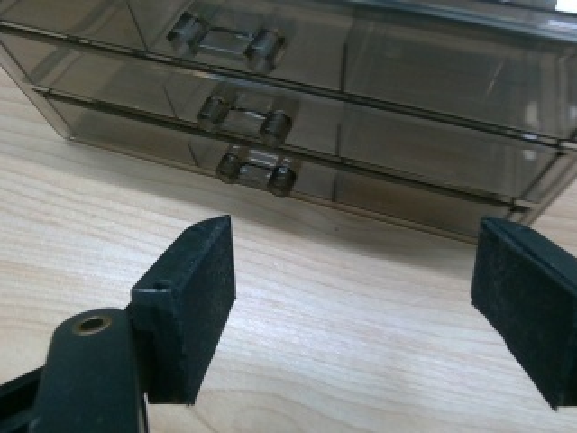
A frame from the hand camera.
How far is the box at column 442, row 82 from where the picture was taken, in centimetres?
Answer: 11.1 centimetres
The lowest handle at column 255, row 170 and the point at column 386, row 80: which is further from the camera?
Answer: The lowest handle at column 255, row 170
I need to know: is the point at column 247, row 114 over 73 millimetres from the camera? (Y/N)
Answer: Y
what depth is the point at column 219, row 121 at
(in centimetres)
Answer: 15.0 centimetres
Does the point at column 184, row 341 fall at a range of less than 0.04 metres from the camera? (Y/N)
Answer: N
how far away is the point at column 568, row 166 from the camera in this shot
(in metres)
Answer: 0.119 metres
